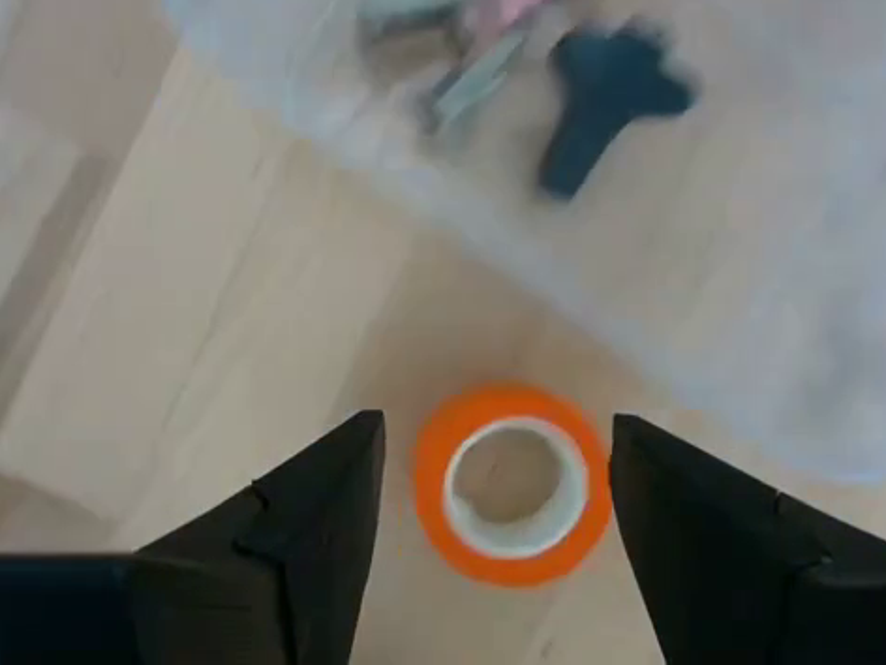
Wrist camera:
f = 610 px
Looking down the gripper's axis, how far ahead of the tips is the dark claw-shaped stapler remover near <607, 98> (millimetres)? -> Roughly 126 millimetres.
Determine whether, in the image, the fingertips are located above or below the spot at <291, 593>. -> In the image, the fingertips are above the spot at <291, 593>.
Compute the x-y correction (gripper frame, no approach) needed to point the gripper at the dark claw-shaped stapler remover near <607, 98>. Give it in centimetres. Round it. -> Move the gripper 5 centimetres to the right and 6 centimetres up.
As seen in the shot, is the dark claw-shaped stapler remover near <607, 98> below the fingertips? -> No.
